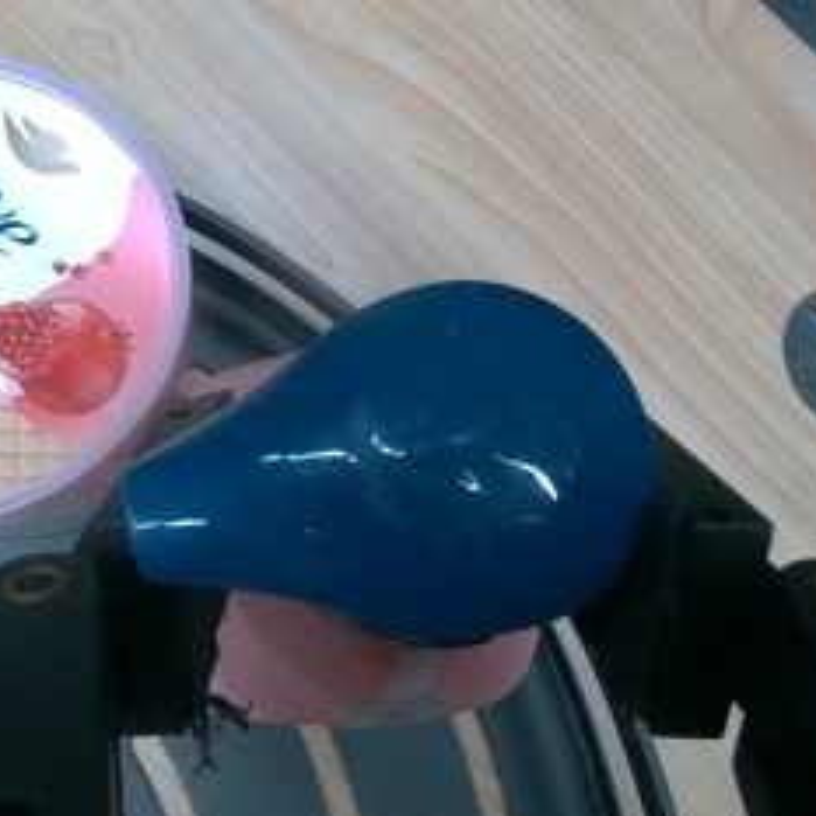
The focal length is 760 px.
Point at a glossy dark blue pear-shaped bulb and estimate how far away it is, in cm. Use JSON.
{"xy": [415, 492], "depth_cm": 7.2}
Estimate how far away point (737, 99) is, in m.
0.262
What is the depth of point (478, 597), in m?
0.075
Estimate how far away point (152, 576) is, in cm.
7.5
